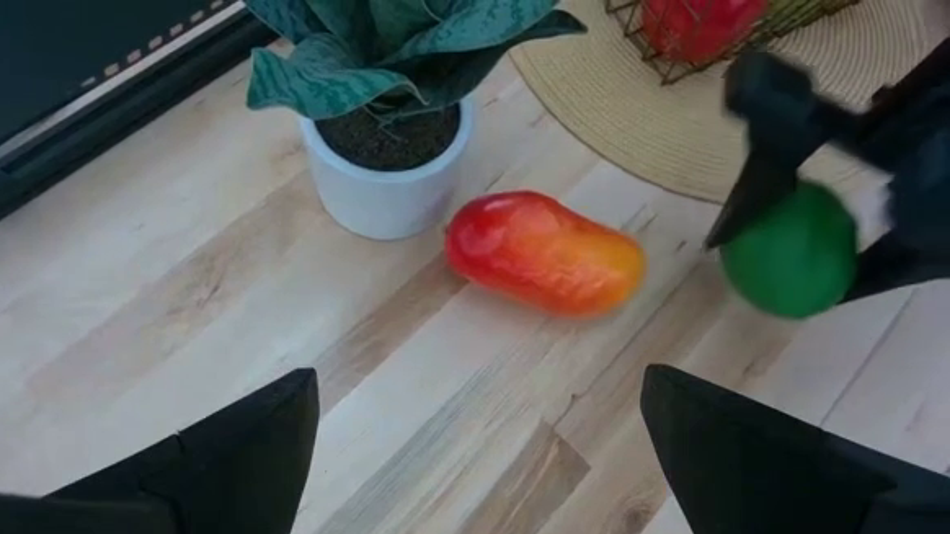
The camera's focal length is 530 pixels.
(1) Does the hand's line of travel pass the white pot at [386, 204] at a distance of 0.02 m or less? Return a boolean.
Solution: false
(2) Give the fingertip-relative position of the potted plant, gripper frame. Reply in plain English.
Solution: 0.039 m left, 0.029 m up and 0.194 m forward from the fingertips.
(3) Is the white pot beyond where the jaws end up after a 0.1 m advance along their pointing direction? Return a boolean.
Solution: true
